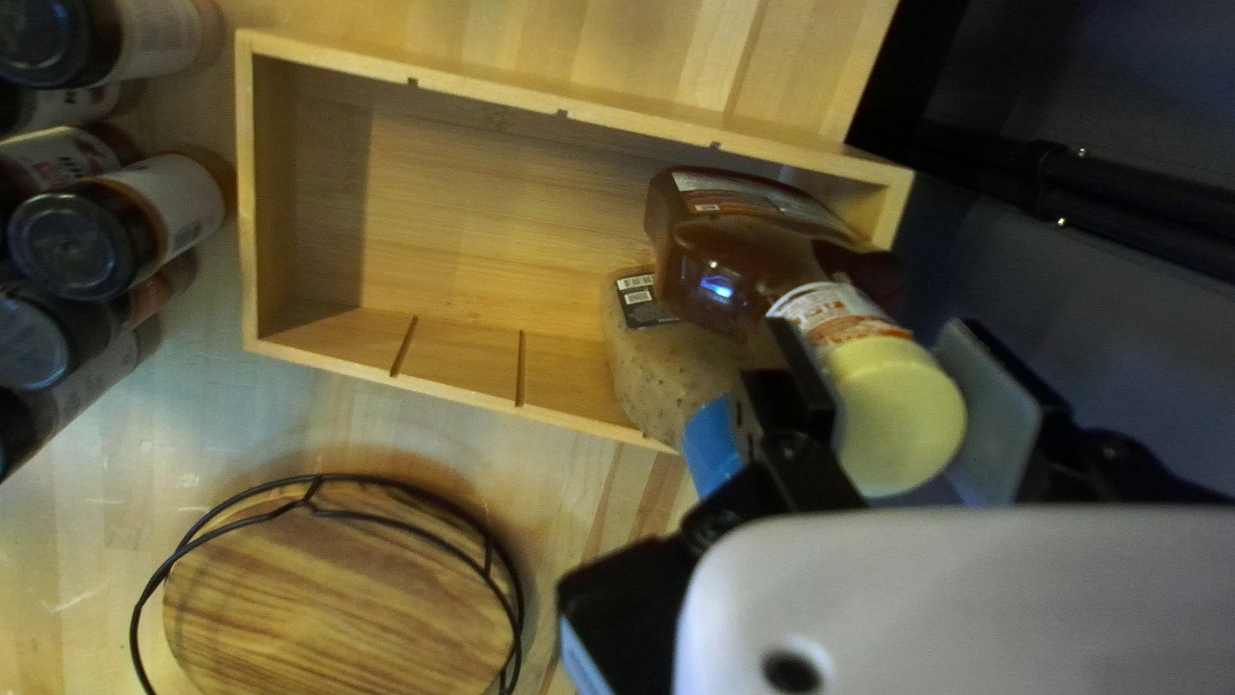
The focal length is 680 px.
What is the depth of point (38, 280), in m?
0.260
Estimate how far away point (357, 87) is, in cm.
33.6
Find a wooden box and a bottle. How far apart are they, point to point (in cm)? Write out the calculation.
Wooden box: pixel (444, 184), depth ~ 35.9 cm
Bottle: pixel (100, 230), depth ~ 25.7 cm
Offset in the image plane ~ 11.4 cm
Depth offset = 35.9 - 25.7 = 10.2 cm
Distance = sqrt(offset in the image plane**2 + depth offset**2) = sqrt(11.4**2 + 10.2**2) = 15.3 cm
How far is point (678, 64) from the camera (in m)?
0.353
